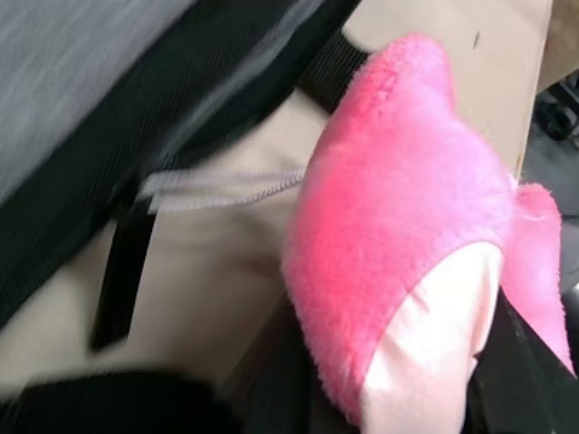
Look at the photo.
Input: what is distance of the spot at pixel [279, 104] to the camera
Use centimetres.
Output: 15.3 cm
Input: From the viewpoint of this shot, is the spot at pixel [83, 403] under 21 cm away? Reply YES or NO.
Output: YES
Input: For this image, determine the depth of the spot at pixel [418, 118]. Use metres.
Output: 0.069 m
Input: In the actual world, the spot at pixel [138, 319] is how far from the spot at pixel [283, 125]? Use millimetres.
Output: 67 mm
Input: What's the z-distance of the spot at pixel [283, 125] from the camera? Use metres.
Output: 0.152 m
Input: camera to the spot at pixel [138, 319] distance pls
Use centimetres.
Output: 10.8 cm
